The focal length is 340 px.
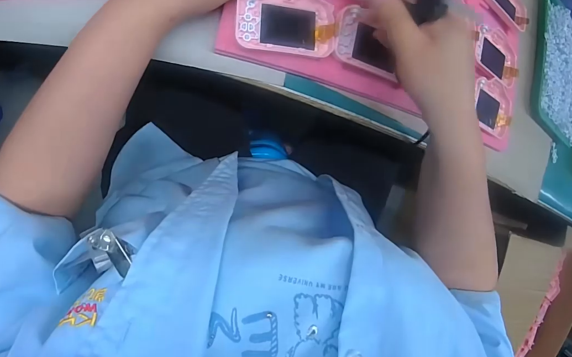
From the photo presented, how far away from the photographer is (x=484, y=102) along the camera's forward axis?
1.120 feet

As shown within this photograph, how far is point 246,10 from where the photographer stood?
0.248 meters

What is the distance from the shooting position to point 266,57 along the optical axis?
26.4cm

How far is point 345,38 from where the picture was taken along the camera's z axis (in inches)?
10.87

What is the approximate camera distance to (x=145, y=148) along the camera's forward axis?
403 millimetres

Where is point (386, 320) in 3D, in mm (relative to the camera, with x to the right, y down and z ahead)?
(62, 83, 182)

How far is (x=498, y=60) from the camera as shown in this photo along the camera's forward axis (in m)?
0.341

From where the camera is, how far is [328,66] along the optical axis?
0.281m

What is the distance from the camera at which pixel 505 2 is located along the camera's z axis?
33.2cm

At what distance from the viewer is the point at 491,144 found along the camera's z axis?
35.7 centimetres
